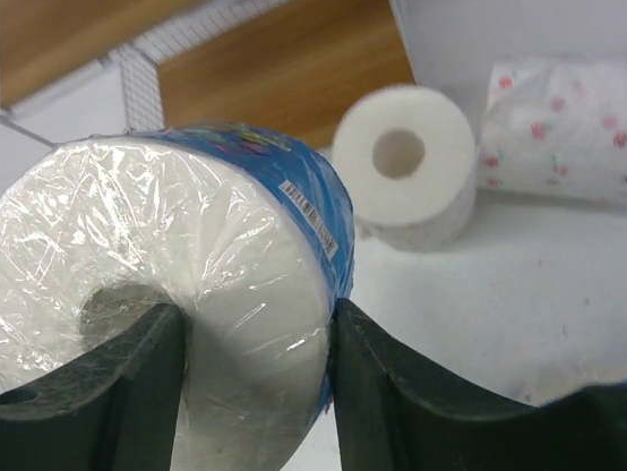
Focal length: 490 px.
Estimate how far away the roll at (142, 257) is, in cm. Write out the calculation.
Actual size: about 9.6 cm
Opposite edges: (25, 174), (323, 385)
Apparent size = sqrt((323 - 25)^2 + (385 - 174)^2) = 365 px
Depth = focal length * actual size / apparent size = 490 * 9.6 / 365 = 12.9 cm
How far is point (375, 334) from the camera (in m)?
0.107
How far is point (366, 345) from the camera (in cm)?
10.0
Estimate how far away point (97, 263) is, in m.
0.131
